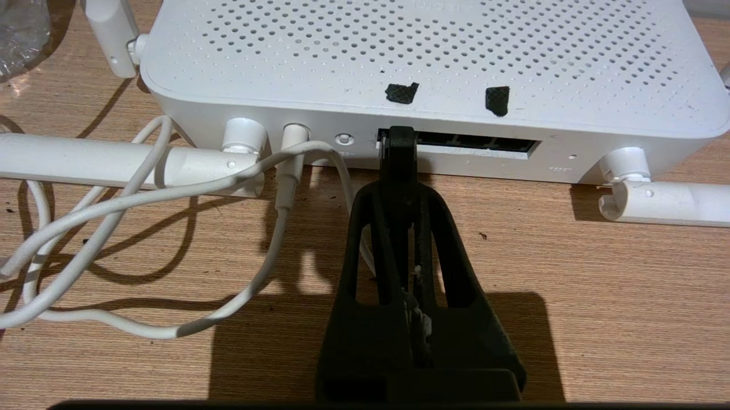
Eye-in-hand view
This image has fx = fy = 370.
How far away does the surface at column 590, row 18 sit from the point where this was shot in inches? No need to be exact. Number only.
6
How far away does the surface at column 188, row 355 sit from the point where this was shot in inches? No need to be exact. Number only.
5
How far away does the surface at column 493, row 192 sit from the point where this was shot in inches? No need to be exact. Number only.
6
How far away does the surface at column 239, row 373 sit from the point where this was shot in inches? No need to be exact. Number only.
4
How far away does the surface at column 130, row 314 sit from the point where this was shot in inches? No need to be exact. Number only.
5
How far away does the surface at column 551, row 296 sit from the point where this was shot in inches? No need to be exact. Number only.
5
